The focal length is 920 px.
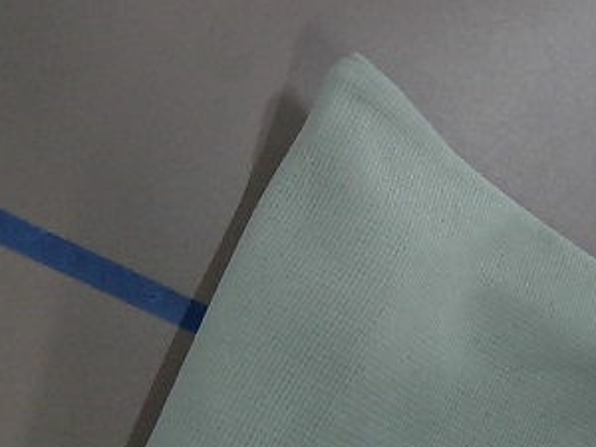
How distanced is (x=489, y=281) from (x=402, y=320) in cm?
4.2

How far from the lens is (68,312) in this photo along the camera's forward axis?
30.4 cm

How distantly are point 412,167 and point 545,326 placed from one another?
8.3 cm

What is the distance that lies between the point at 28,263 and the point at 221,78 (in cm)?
9.0

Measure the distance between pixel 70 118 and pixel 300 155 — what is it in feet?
0.260

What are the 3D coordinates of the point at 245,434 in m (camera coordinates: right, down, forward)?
(-0.017, 0.070, 0.315)

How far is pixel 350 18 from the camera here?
35.6 cm

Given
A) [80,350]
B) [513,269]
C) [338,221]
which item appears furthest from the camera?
[513,269]

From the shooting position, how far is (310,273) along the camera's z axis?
332 mm

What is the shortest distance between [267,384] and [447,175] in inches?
4.21

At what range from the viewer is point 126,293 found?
311mm

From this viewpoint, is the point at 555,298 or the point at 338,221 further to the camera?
the point at 555,298

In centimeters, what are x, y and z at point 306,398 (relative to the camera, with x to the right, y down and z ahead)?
(0.3, 6.0, 32.4)

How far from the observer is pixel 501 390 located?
0.350 meters

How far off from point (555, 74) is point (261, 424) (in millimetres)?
191

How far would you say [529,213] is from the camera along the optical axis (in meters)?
0.368

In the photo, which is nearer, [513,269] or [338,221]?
[338,221]

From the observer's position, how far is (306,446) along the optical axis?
321mm

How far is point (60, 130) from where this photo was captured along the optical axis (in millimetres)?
312

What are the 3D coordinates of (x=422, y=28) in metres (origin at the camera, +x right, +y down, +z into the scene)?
(0.050, -0.078, 0.366)

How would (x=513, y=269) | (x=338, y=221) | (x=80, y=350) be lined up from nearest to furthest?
(x=80, y=350) < (x=338, y=221) < (x=513, y=269)

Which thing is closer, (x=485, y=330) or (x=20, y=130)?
(x=20, y=130)

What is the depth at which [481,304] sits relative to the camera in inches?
13.91
